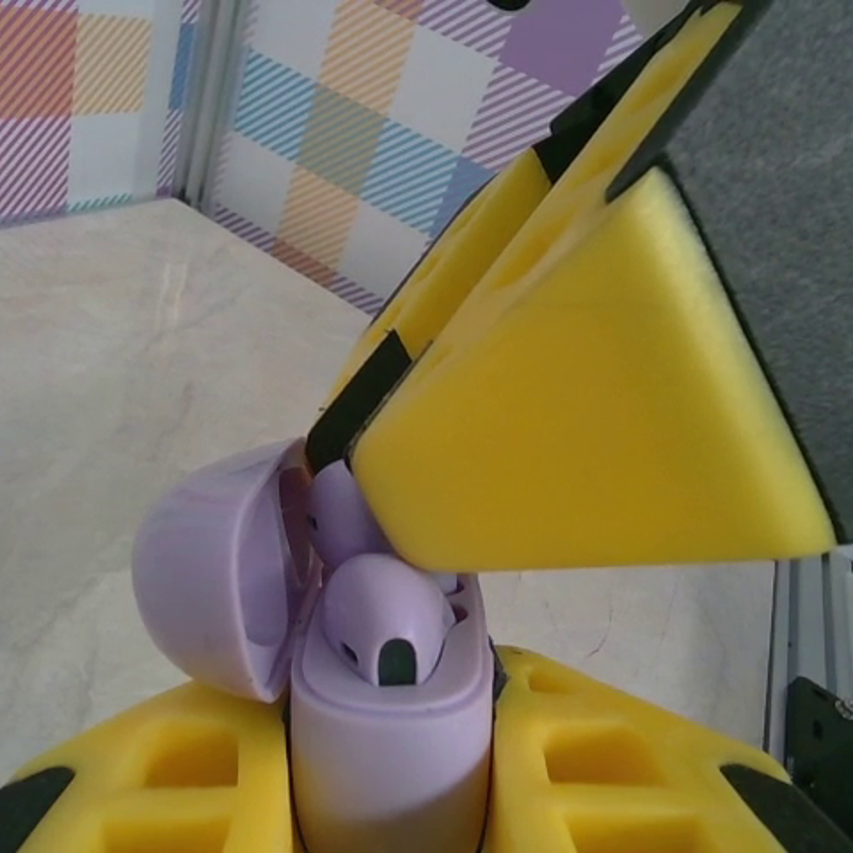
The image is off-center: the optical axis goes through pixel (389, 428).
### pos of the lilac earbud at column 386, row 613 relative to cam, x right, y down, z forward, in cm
[0.0, 1.7, 6.4]

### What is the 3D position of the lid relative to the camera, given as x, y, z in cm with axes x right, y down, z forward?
[-1.4, 1.2, 6.1]

